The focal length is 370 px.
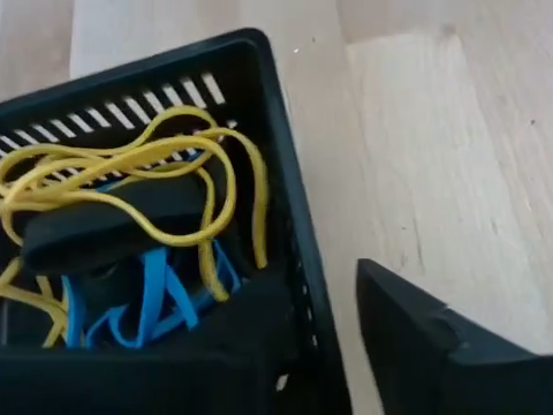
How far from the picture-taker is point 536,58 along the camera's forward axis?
0.149 meters

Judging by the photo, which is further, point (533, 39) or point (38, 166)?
point (533, 39)

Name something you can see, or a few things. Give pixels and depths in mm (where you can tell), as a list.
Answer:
- basket [292,190]: 97 mm
- side wall [305,288]

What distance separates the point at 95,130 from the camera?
0.436 feet

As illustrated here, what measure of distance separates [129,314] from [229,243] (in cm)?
4.4

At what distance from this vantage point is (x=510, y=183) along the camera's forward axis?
0.450 ft

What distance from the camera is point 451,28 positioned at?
0.160 metres

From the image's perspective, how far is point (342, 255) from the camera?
14.2cm

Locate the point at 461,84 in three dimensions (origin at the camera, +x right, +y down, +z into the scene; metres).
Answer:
(0.077, -0.051, 0.152)

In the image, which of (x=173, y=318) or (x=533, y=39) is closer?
(x=173, y=318)

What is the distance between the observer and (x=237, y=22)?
184mm

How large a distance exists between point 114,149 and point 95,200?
2.1 cm

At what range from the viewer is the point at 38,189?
12.3 centimetres

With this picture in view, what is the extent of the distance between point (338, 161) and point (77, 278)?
0.105 m

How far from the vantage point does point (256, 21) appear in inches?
7.19

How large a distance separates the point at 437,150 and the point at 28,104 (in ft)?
0.478

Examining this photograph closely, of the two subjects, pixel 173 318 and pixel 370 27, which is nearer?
pixel 173 318

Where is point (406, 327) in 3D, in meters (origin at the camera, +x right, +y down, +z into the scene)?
(0.025, 0.023, 0.071)
